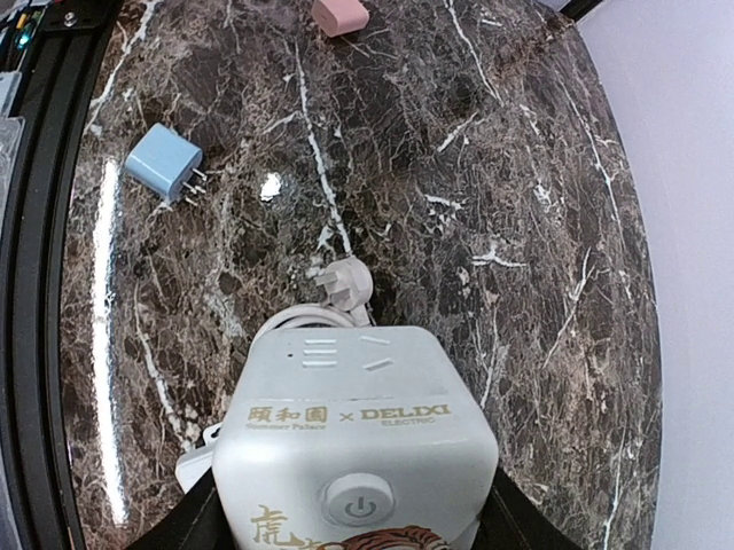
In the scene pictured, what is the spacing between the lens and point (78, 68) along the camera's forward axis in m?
0.25

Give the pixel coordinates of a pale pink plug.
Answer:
[344, 281]

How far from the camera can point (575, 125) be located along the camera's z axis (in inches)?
18.32

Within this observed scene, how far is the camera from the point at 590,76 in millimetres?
523

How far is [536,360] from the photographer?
1.182 feet

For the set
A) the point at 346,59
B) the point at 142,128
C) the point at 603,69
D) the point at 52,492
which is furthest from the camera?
the point at 603,69

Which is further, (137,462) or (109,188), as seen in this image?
(109,188)

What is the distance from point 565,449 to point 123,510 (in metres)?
0.42

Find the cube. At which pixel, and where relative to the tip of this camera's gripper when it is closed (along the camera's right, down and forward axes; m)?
[354,435], offset (-0.001, -0.024, -0.029)

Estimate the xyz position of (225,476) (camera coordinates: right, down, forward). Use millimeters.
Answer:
(-24, 36, 62)

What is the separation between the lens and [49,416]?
20.8cm

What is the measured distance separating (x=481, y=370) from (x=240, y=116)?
0.30 meters

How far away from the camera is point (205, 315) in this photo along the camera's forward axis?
264 mm

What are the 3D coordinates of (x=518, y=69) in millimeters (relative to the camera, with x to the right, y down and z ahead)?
(217, -276, 445)

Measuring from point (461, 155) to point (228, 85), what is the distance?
231 mm

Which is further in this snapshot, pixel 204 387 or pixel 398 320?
pixel 398 320

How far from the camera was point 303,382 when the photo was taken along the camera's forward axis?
3.21 inches

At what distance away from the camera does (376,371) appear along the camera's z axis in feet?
0.28

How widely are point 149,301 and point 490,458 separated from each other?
0.25m
